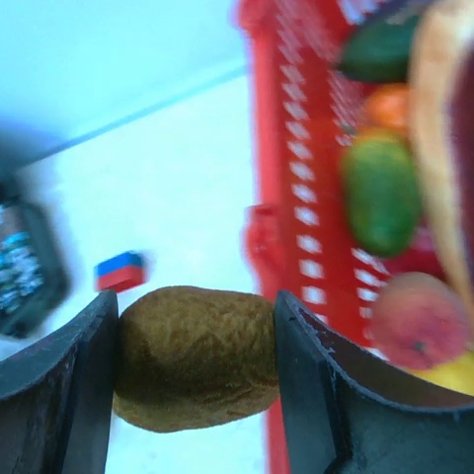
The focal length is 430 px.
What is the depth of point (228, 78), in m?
0.62
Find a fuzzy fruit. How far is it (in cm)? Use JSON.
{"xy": [420, 330], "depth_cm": 27.0}
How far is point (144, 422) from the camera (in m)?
0.13
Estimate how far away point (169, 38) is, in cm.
58.8
